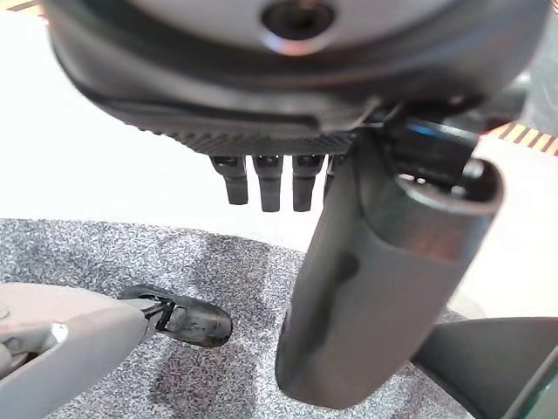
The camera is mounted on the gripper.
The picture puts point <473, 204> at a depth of 5.0 centimetres.
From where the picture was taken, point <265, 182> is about 16.0 centimetres away.
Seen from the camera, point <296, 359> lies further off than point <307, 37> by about 3.5 centimetres.
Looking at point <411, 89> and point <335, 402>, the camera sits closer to point <411, 89>.
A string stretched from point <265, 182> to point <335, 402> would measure 11.5 centimetres.
